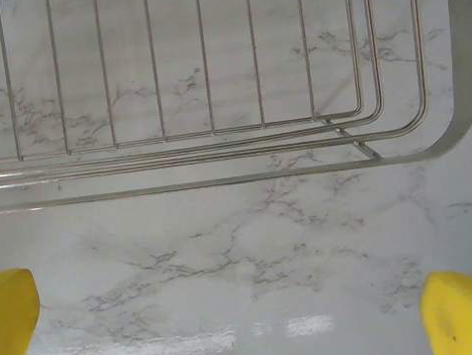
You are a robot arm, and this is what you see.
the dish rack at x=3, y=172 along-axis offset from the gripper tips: 15.8 cm
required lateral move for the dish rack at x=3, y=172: left
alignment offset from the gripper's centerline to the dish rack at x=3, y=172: left 15.4 cm and down 5.7 cm
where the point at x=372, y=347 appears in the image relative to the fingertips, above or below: below
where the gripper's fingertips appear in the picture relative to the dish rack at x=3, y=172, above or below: below
